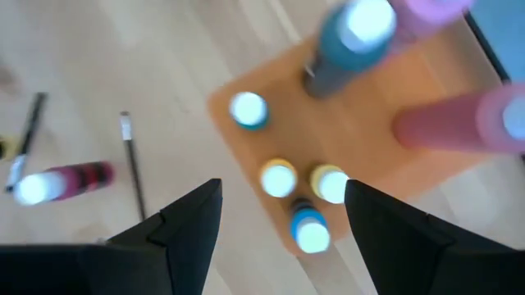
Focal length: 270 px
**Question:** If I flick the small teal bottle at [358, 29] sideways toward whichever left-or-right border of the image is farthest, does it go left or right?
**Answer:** Left

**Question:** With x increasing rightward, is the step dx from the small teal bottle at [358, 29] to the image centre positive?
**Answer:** No

